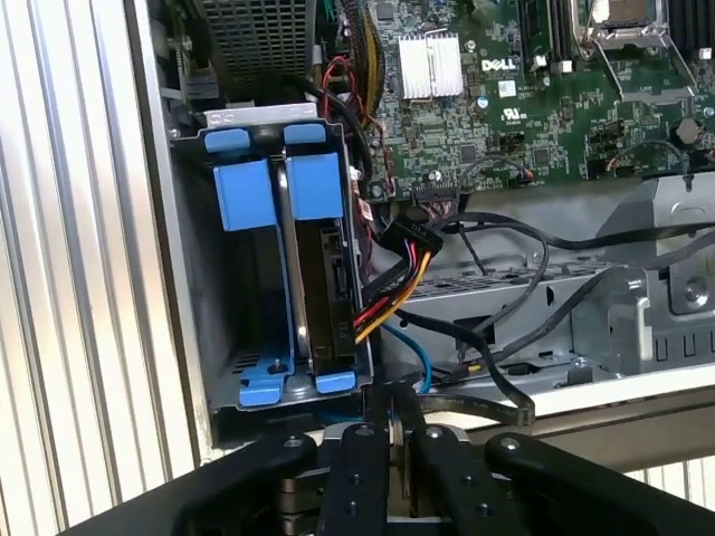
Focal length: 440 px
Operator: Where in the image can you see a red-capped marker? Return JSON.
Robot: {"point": null}
Operator: how far the green board at column 492, row 134 from point column 439, row 72
Use inches. Return JSON.
Robot: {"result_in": 2.4}
